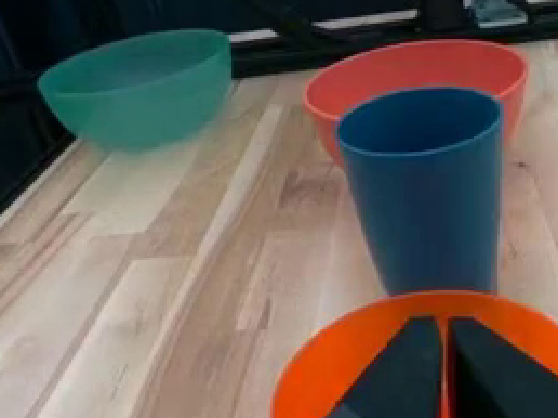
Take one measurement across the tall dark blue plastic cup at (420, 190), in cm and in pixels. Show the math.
True size ≈ 6.7 cm
Endpoints: (351, 190), (498, 190)
Size in pixels = 498 - 351 = 147 px
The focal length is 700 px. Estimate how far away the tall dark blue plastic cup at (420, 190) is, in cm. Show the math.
Distance = focal length · true size / size in pixels = 700 · 6.7 / 147 = 31.9 cm
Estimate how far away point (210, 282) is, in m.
0.422
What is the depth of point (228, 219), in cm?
48.7
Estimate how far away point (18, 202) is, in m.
0.564
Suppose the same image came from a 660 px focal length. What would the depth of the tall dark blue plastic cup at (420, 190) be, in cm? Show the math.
Distance = focal length · true size / size in pixels = 660 · 6.7 / 147 = 30.1 cm
